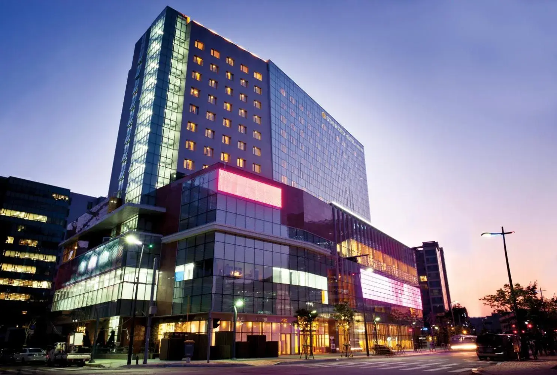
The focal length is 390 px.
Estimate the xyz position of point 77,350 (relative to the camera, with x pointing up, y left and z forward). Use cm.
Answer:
(-1466, 1812, 3547)

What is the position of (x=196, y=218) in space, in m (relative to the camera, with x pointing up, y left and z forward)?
(-4.10, 10.88, 52.09)

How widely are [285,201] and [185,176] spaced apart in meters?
19.1

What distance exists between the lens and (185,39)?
79250 mm

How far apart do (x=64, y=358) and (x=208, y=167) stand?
27401 mm

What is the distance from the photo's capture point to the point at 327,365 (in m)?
30.4

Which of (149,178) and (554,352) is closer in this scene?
(554,352)

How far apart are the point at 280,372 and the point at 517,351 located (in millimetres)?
21961

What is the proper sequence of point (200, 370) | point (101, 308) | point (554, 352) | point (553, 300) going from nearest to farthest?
point (200, 370)
point (554, 352)
point (101, 308)
point (553, 300)

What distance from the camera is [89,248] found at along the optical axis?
235ft

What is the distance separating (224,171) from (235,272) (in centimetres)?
1302

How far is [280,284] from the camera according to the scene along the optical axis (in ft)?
173

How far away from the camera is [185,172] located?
2702 inches

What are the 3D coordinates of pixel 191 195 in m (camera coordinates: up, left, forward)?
(-1.06, 12.03, 54.41)

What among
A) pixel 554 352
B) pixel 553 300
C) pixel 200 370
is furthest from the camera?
pixel 553 300

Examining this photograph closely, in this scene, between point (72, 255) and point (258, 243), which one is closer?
point (258, 243)

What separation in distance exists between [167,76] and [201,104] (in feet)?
25.8

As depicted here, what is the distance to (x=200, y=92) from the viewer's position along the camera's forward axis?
75812 mm

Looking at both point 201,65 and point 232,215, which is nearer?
point 232,215

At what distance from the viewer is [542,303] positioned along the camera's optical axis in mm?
52562

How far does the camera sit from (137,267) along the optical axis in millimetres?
53062

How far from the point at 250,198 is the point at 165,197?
50.6 ft

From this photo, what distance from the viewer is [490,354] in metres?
31.0
